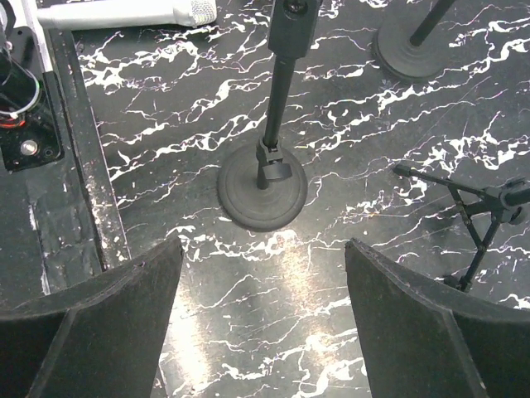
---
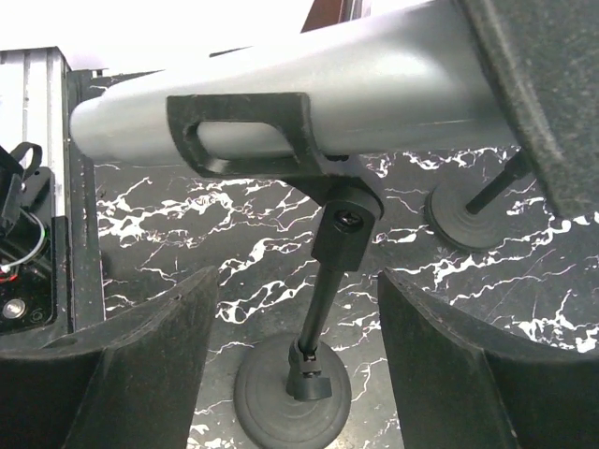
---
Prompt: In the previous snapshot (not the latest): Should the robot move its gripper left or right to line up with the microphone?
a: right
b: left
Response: b

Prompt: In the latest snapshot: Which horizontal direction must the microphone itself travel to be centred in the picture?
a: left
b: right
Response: a

